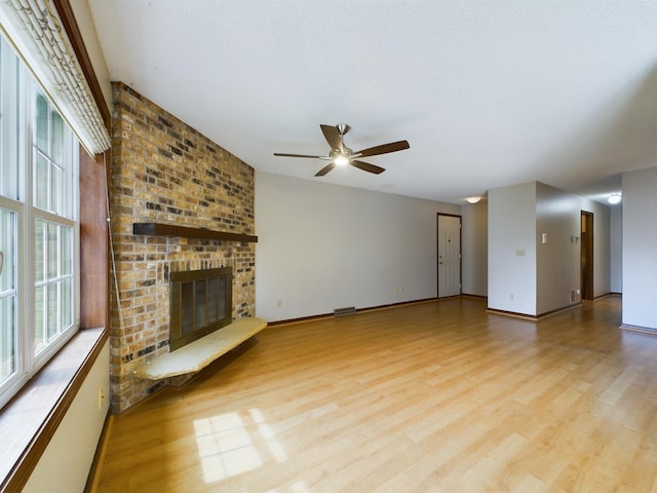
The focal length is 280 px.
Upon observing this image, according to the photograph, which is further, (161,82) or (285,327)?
(285,327)

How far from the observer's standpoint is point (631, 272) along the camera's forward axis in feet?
13.6

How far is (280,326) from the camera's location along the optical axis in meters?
4.38

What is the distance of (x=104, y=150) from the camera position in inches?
72.6

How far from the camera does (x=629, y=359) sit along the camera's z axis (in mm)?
3037

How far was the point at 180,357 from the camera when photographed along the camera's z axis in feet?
7.66

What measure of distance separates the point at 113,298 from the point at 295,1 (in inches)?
86.5

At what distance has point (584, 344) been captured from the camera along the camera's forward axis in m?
3.54

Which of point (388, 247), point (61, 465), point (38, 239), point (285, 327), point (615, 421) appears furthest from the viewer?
point (388, 247)

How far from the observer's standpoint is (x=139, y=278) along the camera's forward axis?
85.4 inches

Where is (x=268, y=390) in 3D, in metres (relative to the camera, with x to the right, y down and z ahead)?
(-0.52, 1.25, 2.42)

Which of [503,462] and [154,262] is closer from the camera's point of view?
[503,462]

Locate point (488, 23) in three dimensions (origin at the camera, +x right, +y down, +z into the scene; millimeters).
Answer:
(845, -1182, 1473)

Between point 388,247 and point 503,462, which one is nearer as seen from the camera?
point 503,462

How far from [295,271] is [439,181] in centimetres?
295

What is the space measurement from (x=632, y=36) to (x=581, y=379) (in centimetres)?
271

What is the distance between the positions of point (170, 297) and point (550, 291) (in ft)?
19.9

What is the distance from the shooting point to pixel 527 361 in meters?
3.03

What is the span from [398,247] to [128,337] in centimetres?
504

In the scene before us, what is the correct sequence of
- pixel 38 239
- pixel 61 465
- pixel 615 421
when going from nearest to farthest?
pixel 61 465, pixel 38 239, pixel 615 421

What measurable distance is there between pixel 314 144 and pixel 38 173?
2.33 m

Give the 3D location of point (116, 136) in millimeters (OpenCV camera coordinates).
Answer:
(-1558, -811, 2045)

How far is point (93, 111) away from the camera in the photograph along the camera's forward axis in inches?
55.4
